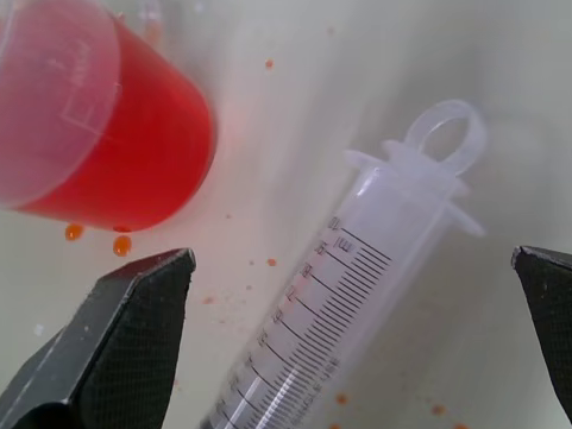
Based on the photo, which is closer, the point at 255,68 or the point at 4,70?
the point at 4,70

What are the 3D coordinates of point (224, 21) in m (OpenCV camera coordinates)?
(-0.028, -0.088, 0.220)

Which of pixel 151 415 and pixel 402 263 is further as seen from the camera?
pixel 402 263

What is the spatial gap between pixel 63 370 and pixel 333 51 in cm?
16.3

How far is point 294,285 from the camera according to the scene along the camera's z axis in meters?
0.147

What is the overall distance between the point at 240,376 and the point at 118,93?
10.1 cm

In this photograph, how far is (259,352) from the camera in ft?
0.478

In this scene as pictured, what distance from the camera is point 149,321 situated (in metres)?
0.076

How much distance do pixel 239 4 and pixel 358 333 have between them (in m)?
0.159

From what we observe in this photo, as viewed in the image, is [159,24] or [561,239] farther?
[159,24]

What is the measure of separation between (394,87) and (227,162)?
0.247 ft

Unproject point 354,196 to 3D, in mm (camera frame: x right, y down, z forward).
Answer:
(23, -6, 154)

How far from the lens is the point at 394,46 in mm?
179

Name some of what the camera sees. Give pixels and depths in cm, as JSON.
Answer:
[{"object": "syringe", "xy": [334, 323], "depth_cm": 13.9}]

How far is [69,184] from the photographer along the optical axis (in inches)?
6.41

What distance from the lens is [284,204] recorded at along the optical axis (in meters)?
0.185

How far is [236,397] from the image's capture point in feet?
0.482

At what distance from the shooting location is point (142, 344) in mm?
73
